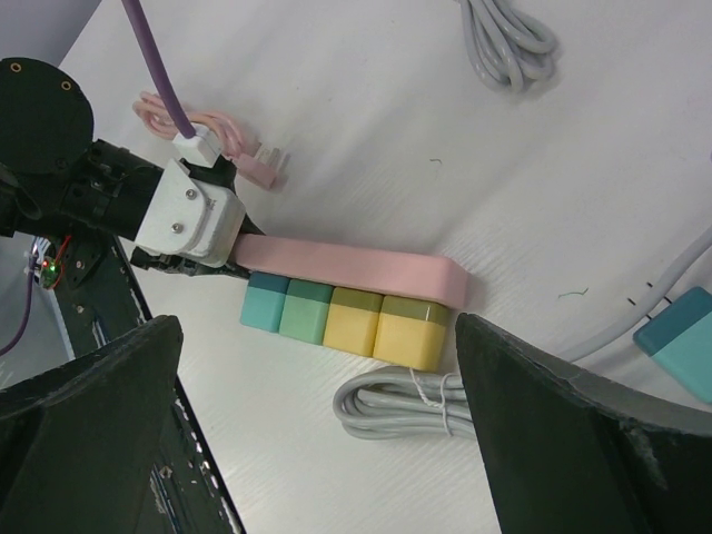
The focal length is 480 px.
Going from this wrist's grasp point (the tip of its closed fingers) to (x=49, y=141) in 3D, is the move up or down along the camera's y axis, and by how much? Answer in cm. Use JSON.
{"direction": "up", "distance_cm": 7.9}

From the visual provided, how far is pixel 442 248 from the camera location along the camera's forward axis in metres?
0.35

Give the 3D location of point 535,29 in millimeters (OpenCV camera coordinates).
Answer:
(125, -167, 346)

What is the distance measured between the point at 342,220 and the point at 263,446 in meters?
0.20

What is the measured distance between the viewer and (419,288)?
1.021 ft

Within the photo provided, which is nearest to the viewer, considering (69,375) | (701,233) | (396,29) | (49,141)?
(69,375)

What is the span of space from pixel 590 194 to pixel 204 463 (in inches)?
14.56

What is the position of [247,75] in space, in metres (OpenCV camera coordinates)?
(-0.113, -0.198, 0.490)

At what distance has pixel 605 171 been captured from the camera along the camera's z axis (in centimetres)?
31.0

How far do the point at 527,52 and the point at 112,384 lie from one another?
0.34 metres

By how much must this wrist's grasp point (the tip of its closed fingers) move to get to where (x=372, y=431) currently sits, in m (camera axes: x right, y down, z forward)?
(0.023, 0.094, 0.177)

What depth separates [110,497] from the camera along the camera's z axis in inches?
3.84

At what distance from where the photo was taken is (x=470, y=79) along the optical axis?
0.37 metres

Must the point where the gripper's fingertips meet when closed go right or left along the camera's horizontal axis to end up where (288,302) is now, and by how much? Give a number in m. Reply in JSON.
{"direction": "left", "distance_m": 0.040}

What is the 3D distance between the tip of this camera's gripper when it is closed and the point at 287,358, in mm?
257

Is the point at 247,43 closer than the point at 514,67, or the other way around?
the point at 514,67

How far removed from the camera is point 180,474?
16.66 inches

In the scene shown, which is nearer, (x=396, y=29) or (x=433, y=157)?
(x=433, y=157)

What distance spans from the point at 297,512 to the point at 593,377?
325 mm

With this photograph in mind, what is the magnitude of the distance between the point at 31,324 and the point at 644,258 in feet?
2.19

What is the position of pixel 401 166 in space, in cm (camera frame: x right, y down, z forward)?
(3.4, -7.9, 38.0)

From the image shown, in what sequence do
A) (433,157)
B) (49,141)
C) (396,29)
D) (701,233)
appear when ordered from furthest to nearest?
1. (396,29)
2. (433,157)
3. (701,233)
4. (49,141)

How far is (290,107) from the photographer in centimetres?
45.1

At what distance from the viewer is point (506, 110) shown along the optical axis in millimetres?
348

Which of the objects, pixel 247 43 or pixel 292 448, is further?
pixel 247 43

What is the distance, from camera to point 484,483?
12.00 inches

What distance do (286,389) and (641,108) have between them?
315 millimetres
